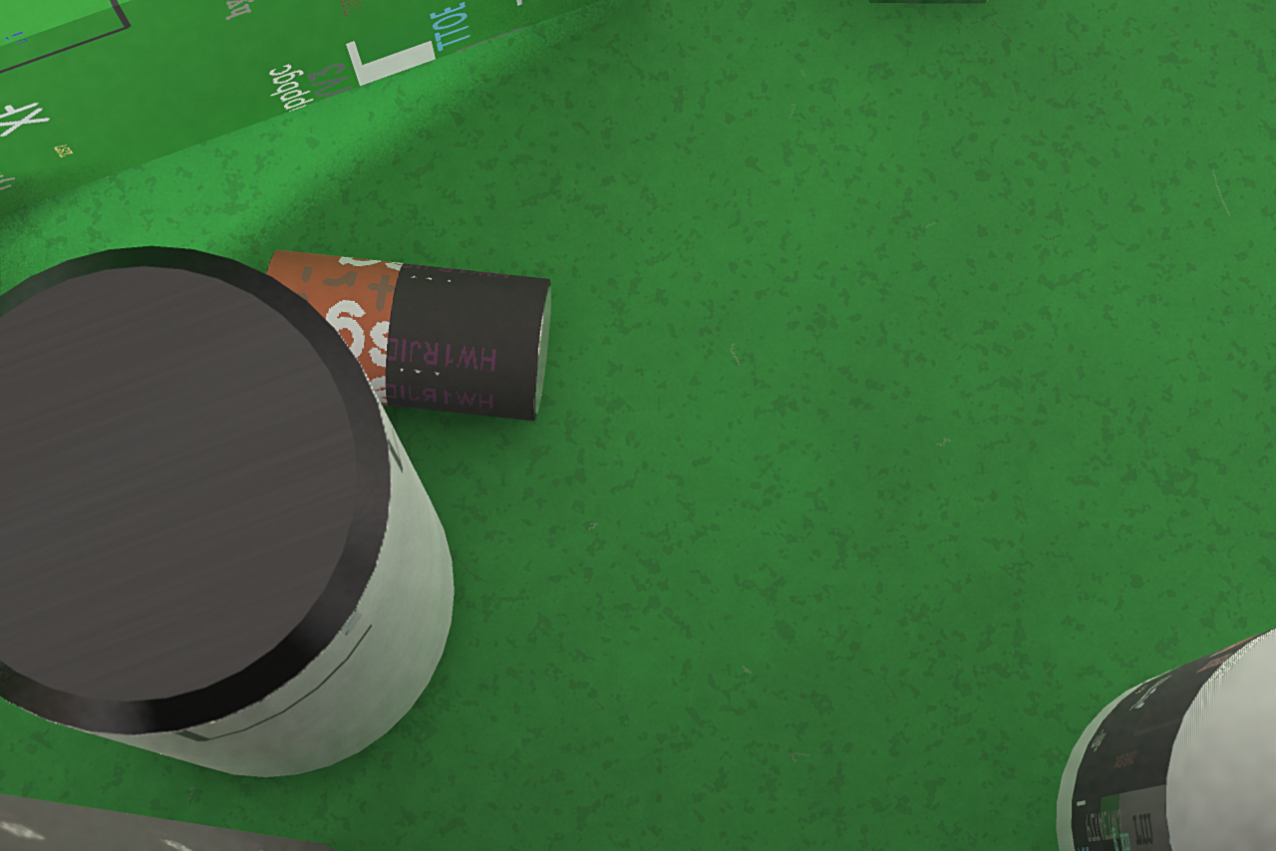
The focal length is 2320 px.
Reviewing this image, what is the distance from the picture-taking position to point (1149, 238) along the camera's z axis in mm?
438

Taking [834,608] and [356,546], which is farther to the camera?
[834,608]

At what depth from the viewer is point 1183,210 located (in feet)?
1.441

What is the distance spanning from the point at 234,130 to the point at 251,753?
137 millimetres

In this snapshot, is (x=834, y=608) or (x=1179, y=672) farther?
(x=834, y=608)

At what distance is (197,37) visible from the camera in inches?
15.52

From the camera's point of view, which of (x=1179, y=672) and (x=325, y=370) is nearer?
(x=325, y=370)

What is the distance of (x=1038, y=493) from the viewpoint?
16.87 inches

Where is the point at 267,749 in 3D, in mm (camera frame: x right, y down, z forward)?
(-57, 50, 357)

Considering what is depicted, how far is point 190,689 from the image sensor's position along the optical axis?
11.78 inches

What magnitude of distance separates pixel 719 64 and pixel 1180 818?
0.604 feet

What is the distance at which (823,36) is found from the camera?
44.6cm

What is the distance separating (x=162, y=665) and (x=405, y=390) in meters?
0.120

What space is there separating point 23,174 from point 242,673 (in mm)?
158

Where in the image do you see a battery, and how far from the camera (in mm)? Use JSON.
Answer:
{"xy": [433, 330], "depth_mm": 408}

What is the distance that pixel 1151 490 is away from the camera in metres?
0.429

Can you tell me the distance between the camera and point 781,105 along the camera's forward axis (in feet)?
1.454

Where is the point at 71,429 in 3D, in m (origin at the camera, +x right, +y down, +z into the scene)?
(-0.075, 0.001, 0.306)
